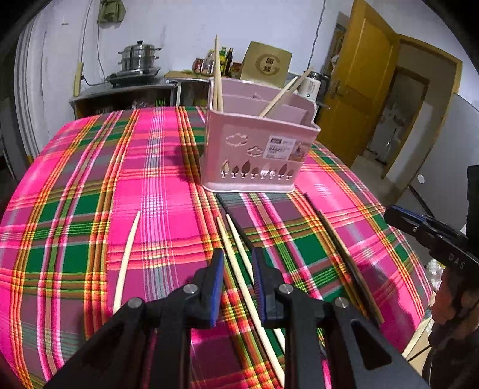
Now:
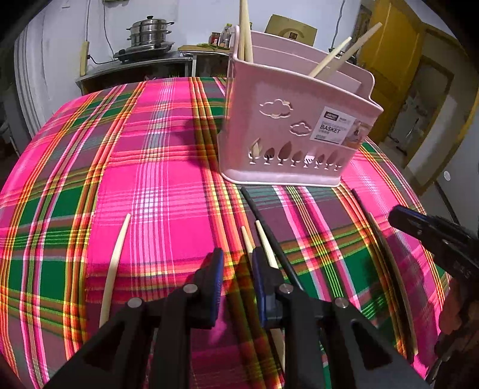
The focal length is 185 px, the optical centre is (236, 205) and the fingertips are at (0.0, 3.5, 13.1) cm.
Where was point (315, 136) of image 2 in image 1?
[266, 155]
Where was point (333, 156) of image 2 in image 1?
[283, 169]
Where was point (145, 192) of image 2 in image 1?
[149, 197]
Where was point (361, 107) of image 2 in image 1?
[300, 132]
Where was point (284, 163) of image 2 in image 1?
[246, 176]
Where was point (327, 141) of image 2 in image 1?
[276, 158]
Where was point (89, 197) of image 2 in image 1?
[107, 200]
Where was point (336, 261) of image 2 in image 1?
[287, 242]
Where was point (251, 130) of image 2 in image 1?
[221, 155]
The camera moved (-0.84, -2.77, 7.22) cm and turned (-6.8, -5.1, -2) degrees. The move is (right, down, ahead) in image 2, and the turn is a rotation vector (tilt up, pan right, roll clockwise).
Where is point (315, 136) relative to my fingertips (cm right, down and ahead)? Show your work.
In image 1: (266, 155)
Lens distortion: too large to triangulate
Estimated depth ≈ 14.1 cm
Right of the camera ≈ 6.8 cm
Down from the camera ≈ -6.0 cm
From the fingertips = (right, down, depth) − fingertips = (6.8, -6.0, 14.1) − (0.0, 3.5, 13.1) = (6.8, -9.5, 1.0) cm
Would closing now pinch that exact spot? no
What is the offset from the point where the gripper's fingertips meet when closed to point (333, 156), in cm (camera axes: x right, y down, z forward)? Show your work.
In image 1: (283, 169)
Lens distortion: too large to triangulate
Estimated depth ≈ 16.5 cm
Right of the camera ≈ 9.9 cm
Down from the camera ≈ -5.0 cm
From the fingertips = (right, down, depth) − fingertips = (9.9, -5.0, 16.5) − (0.0, 3.5, 13.1) = (9.9, -8.5, 3.4) cm
Would closing now pinch that exact spot? no
